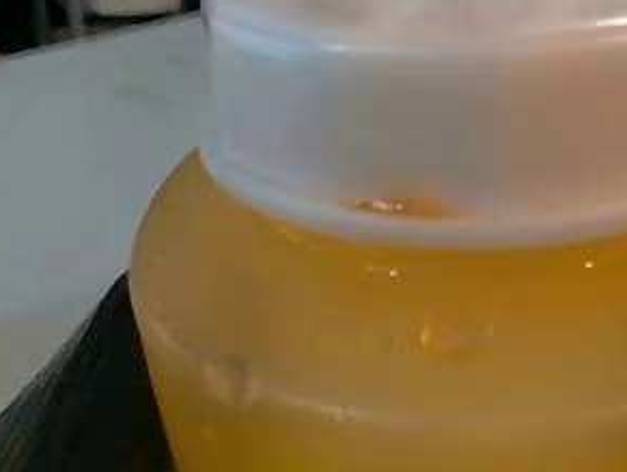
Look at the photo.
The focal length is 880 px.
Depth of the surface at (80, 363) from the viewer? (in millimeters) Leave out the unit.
67

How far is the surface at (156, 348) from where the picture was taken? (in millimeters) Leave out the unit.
64

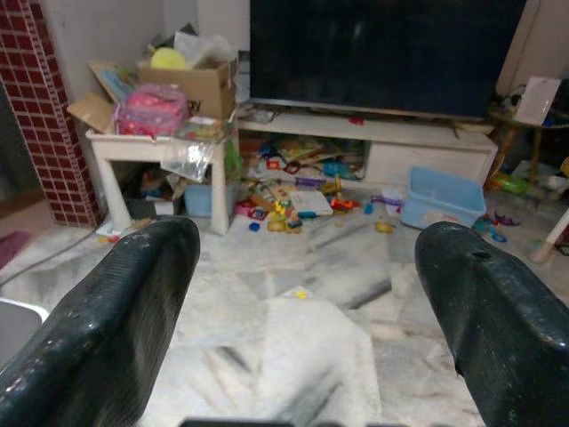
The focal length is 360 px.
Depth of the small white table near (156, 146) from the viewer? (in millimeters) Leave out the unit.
1236

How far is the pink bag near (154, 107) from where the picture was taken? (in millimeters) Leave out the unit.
1210

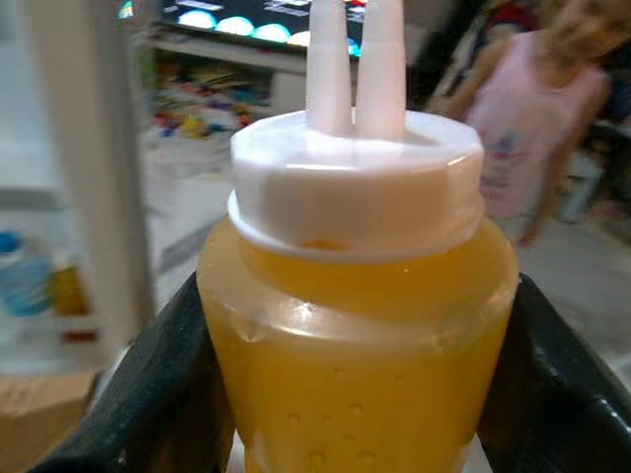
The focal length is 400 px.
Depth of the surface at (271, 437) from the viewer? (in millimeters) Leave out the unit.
64

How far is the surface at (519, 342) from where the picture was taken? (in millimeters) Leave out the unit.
64

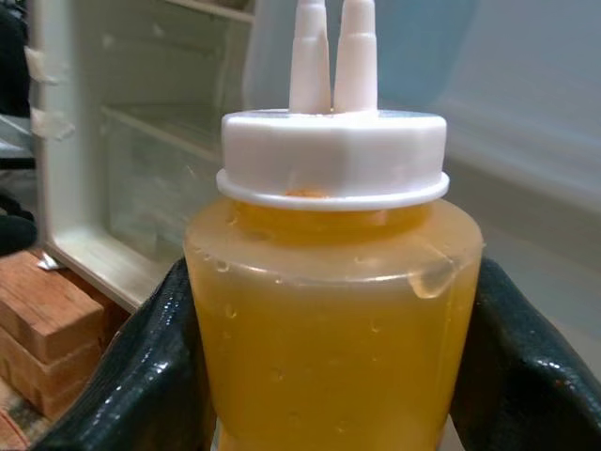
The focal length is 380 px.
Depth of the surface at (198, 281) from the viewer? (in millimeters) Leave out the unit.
62

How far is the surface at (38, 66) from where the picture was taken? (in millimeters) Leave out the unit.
509

